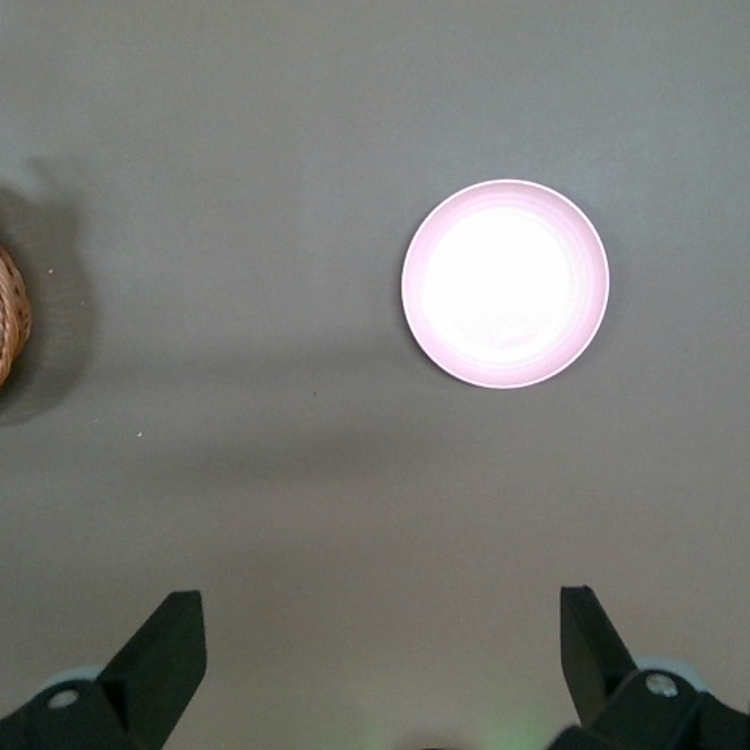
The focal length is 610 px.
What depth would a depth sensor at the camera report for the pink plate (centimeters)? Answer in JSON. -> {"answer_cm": 58.7}
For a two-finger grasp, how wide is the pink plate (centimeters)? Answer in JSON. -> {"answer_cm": 19.8}
